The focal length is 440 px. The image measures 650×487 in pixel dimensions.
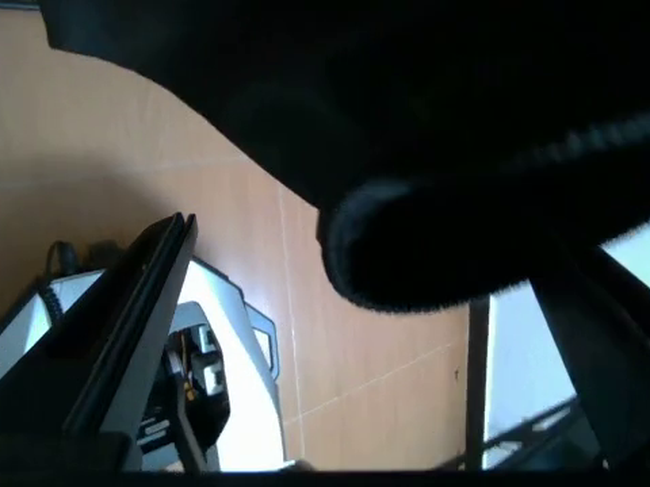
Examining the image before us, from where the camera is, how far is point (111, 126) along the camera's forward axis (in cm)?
97.3

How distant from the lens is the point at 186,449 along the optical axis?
0.82 m

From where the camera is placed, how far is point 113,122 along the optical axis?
3.192 feet

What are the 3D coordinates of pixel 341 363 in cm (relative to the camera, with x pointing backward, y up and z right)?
(-148.6, -39.8, 5.5)

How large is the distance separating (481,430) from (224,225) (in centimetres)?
151.7

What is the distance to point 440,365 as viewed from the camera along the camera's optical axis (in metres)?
1.80

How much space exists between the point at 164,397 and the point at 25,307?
12.50 inches

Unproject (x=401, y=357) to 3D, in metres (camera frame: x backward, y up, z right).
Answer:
(-1.651, -0.422, 0.281)

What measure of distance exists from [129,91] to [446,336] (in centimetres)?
141.5

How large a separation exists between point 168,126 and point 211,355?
53.6 centimetres

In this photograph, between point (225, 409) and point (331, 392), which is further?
point (331, 392)

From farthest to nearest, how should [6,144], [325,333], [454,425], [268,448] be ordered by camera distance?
1. [454,425]
2. [325,333]
3. [268,448]
4. [6,144]

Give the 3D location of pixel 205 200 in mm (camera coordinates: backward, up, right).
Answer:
(-1123, 109, -303)

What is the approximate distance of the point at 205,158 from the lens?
1105mm

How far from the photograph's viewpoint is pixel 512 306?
67.81 inches

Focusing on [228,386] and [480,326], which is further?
[480,326]

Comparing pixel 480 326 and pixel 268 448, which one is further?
pixel 480 326

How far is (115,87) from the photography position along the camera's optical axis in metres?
0.96

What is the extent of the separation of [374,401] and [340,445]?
0.19 m

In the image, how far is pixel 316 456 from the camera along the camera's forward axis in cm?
149.0

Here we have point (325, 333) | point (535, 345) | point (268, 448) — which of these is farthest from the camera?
point (535, 345)

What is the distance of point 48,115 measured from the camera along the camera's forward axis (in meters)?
0.90

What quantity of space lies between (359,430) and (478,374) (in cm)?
61.1
